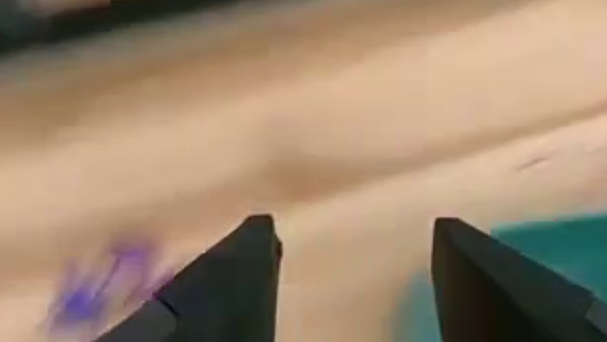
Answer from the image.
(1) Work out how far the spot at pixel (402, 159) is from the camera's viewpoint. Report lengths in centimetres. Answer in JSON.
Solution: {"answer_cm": 29.4}
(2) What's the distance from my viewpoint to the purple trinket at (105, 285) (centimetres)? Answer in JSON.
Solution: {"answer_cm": 26.9}
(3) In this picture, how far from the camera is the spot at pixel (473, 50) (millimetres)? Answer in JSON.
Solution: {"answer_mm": 304}
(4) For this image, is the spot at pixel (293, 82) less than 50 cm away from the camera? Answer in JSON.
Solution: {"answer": true}
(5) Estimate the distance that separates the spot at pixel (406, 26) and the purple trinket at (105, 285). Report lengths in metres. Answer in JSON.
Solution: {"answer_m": 0.178}
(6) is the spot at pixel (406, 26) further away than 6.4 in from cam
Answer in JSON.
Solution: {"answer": true}
